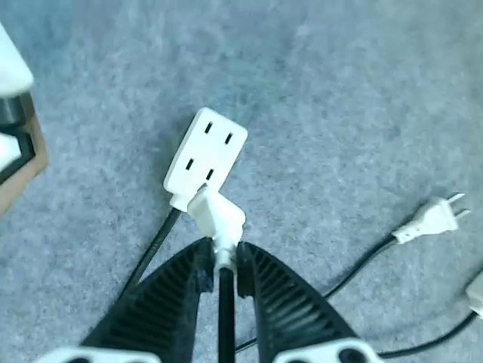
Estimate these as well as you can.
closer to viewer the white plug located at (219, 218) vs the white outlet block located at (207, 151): white plug
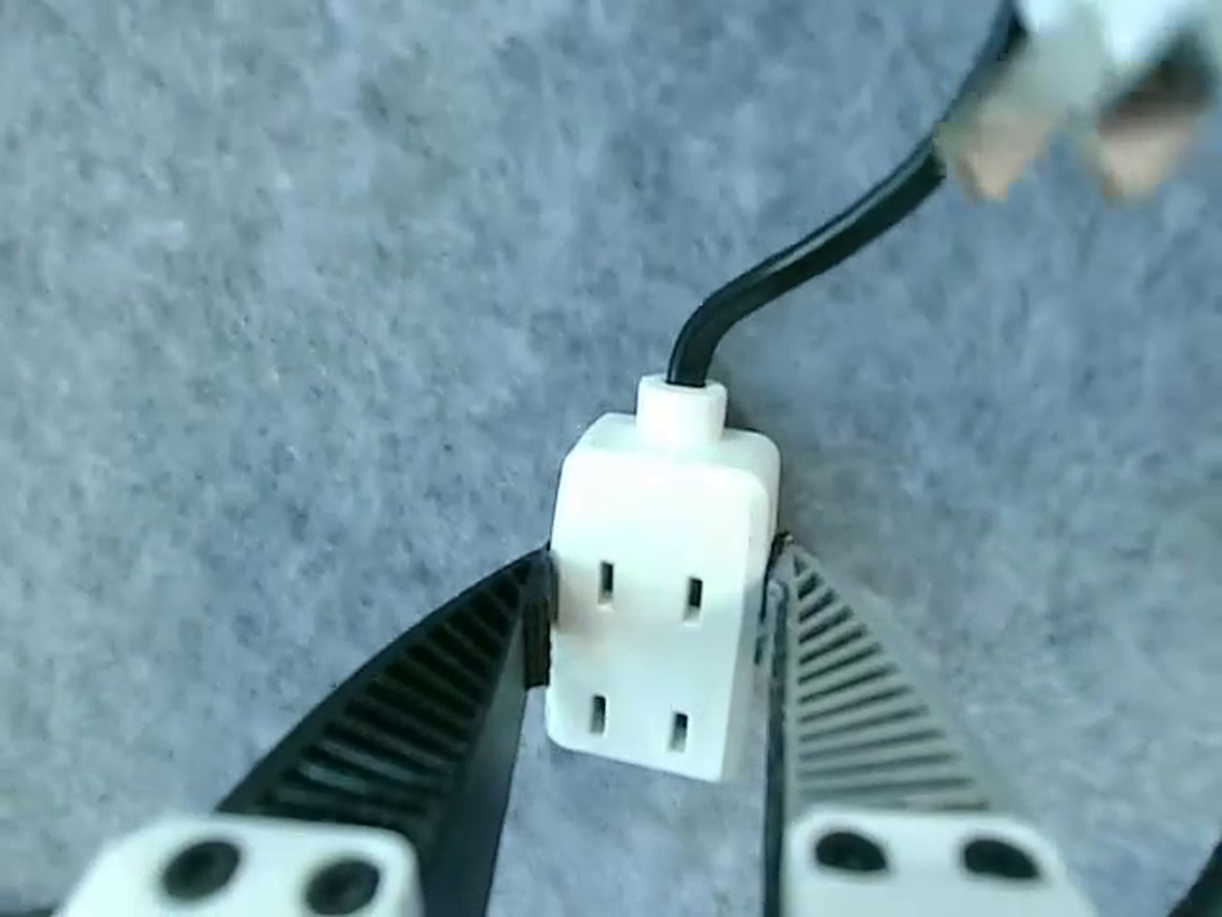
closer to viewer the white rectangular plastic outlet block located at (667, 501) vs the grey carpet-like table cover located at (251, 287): white rectangular plastic outlet block
